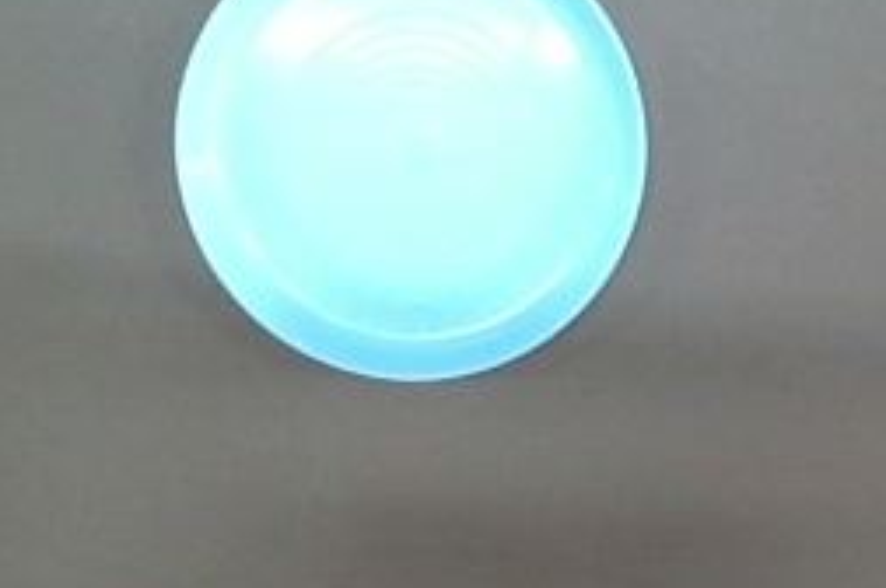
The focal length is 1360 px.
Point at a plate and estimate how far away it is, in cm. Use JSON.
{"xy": [407, 124], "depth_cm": 54.8}
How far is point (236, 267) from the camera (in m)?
0.549
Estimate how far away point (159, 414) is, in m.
0.569
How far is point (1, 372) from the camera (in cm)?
56.4
